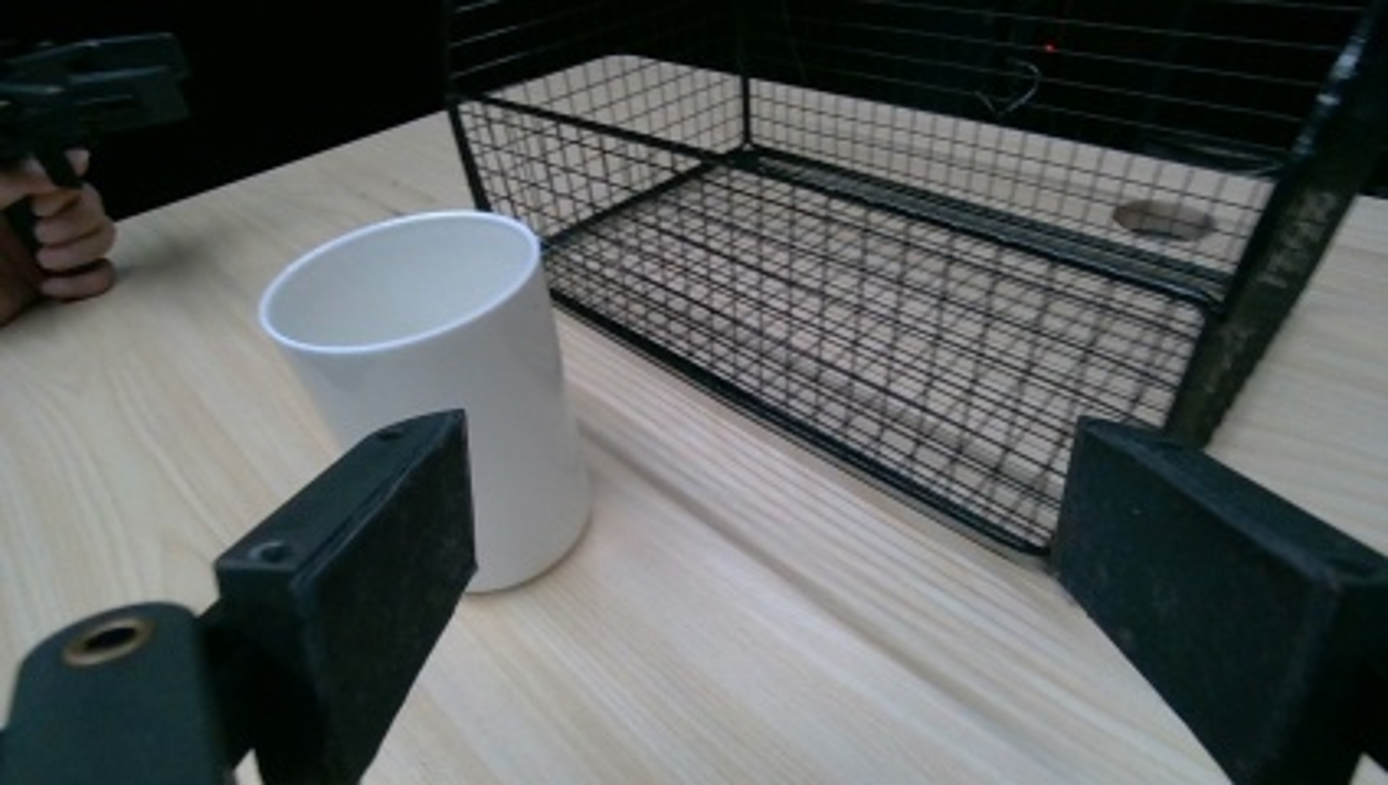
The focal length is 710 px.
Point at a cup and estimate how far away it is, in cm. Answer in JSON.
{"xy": [430, 387], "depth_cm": 17.1}
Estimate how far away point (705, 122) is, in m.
0.54
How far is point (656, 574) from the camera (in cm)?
23.0
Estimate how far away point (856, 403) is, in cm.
28.2
